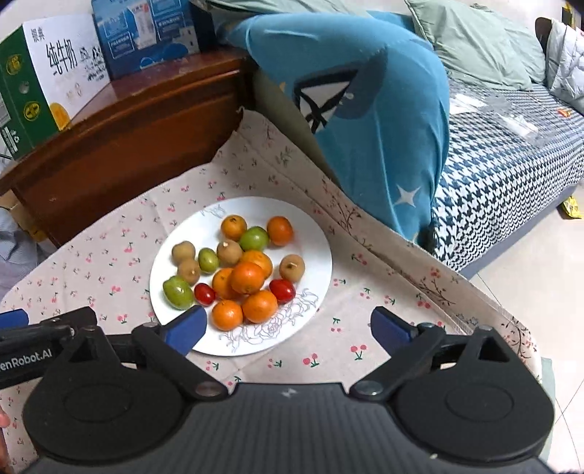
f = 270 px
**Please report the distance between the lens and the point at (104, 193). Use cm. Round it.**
The camera is 39cm from the point at (104, 193).

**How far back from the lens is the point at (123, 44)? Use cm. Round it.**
About 39cm.

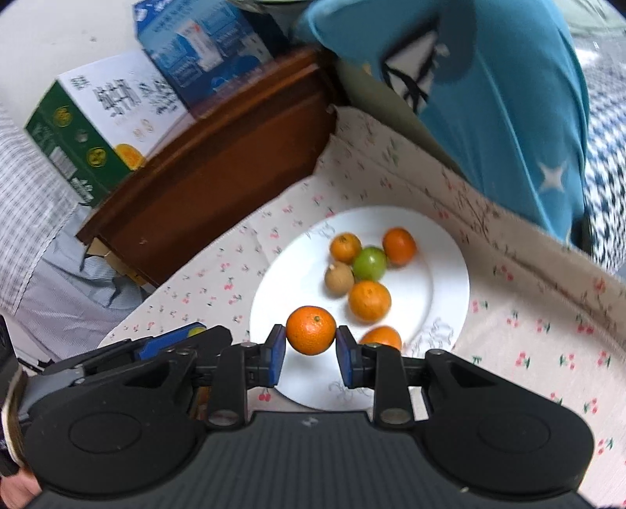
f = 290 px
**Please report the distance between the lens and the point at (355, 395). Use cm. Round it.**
The camera is 19cm from the point at (355, 395).

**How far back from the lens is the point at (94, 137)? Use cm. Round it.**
About 29cm.

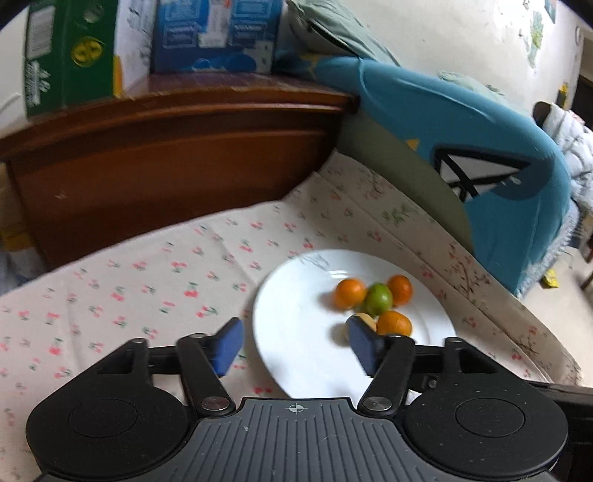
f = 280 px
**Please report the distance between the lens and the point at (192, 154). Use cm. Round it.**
The camera is 30cm from the point at (192, 154).

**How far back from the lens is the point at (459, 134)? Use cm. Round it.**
About 23cm.

